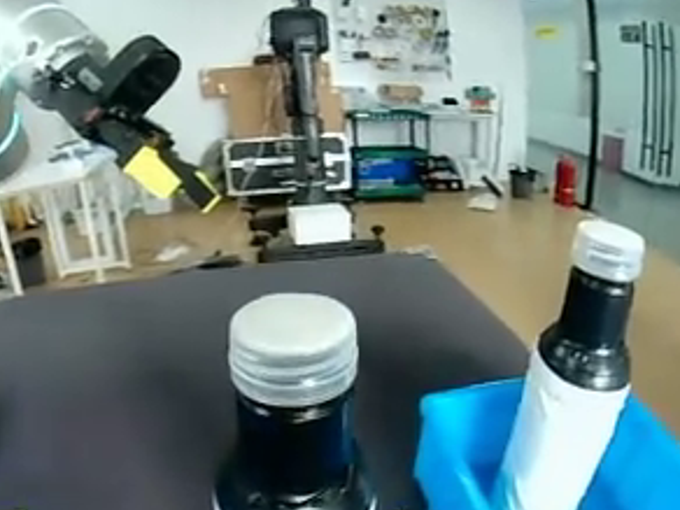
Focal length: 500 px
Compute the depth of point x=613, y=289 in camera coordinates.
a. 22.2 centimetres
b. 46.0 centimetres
a. 22.2 centimetres
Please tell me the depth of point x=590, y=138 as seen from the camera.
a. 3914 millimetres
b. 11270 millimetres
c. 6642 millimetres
a. 3914 millimetres
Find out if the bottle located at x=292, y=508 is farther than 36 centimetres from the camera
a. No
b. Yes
a. No
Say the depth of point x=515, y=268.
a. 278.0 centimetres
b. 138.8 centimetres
a. 278.0 centimetres
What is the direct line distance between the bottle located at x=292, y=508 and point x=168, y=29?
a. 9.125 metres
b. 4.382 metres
b. 4.382 metres
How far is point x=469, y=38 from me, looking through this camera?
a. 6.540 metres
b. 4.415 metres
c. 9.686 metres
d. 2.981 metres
b. 4.415 metres
